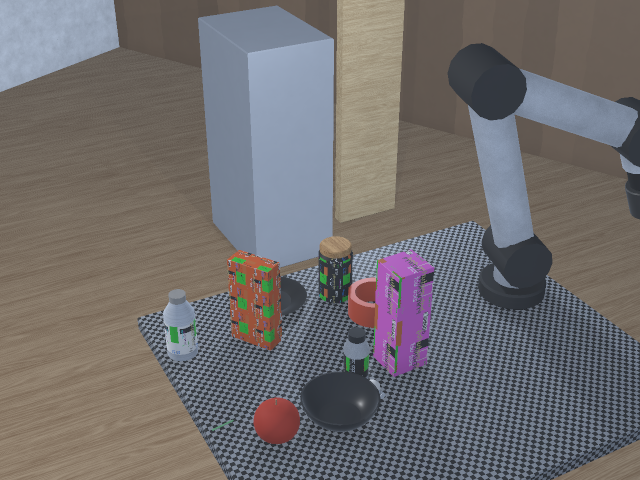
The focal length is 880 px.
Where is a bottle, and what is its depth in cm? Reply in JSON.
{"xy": [356, 353], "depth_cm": 151.1}
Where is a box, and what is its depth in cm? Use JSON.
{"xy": [255, 299], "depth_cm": 159.2}
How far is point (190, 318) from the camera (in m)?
1.574
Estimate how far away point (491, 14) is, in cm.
386.5
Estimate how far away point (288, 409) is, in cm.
140.5
